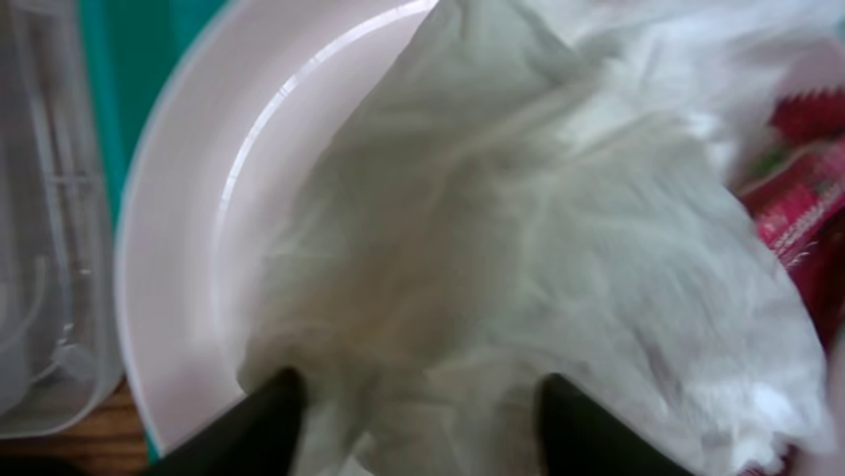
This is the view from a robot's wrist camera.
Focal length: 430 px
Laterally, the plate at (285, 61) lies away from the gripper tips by 3.3 cm to the left.
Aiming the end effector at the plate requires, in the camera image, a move up.
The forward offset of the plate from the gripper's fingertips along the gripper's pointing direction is 4.3 cm.
